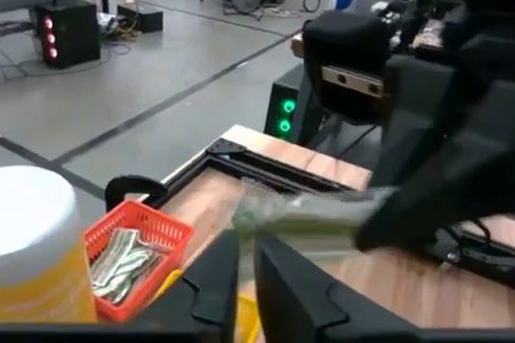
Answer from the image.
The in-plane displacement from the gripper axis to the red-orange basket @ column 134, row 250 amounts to 4 in to the left and 7 in down.
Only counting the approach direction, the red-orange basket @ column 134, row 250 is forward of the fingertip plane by 13 in.
